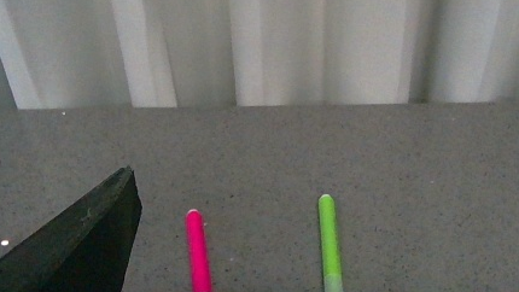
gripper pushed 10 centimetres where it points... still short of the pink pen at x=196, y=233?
Yep
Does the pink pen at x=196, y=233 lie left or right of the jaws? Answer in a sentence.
To reach the pink pen at x=196, y=233, the hand has to go left.
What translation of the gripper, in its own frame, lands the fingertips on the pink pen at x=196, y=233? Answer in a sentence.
In the end effector's own frame, reaching the pink pen at x=196, y=233 takes a move of 9.4 centimetres left, 27.6 centimetres down and 23.4 centimetres forward.
